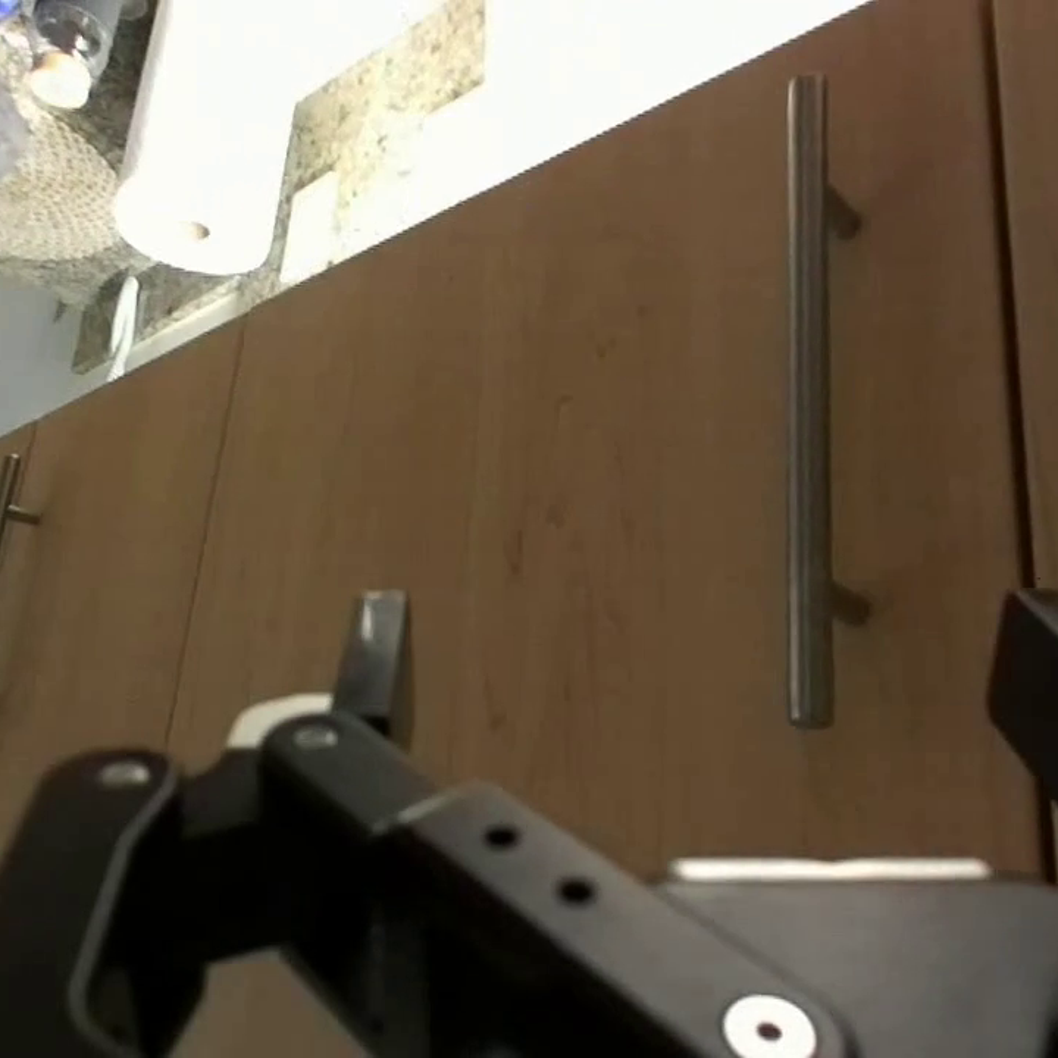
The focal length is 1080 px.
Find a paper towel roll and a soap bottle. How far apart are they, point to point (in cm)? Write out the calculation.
Paper towel roll: at (212, 119), depth ≈ 108.5 cm
Soap bottle: at (55, 85), depth ≈ 99.8 cm
Difference in the image plane ≈ 12.1 cm
Depth difference = 108.5 − 99.8 = 8.7 cm
Total distance = √(difference in the image plane² + depth difference²) = √(12.1² + 8.7²) = 14.9 cm
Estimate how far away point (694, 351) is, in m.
0.377
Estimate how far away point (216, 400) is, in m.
0.609
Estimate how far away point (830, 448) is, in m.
0.328
